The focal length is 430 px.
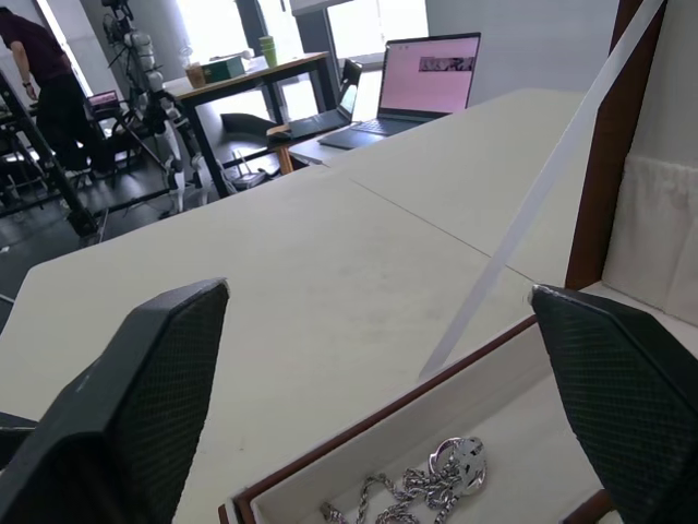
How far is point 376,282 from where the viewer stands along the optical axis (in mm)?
332

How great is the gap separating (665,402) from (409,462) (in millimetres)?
129

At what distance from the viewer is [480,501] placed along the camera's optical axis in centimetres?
15.4

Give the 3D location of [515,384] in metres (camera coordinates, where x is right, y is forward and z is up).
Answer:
(0.074, 0.190, -0.054)

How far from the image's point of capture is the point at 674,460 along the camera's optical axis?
0.198 ft

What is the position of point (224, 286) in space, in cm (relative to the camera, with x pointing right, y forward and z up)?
(-2.9, 9.9, -0.6)

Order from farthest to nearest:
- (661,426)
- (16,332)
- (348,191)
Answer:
(348,191), (16,332), (661,426)

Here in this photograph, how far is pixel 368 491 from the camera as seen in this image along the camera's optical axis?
0.17 meters

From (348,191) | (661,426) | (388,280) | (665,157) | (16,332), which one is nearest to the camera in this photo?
(661,426)

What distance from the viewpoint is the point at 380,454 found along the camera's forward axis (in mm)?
169

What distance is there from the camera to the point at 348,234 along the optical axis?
0.41m

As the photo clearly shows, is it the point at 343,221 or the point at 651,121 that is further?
the point at 343,221

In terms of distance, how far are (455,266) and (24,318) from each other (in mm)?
404

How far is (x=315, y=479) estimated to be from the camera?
0.16 meters

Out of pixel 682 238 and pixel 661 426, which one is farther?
pixel 682 238

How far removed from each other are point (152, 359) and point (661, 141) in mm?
194

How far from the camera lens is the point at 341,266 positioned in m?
0.36

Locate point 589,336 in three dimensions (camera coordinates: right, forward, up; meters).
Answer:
(0.045, 0.079, -0.014)

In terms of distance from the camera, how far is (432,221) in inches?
15.73

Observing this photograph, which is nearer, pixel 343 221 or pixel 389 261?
pixel 389 261

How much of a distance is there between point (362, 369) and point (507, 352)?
0.10 m

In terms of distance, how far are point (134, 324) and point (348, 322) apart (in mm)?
232

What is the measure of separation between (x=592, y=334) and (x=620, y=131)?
131mm
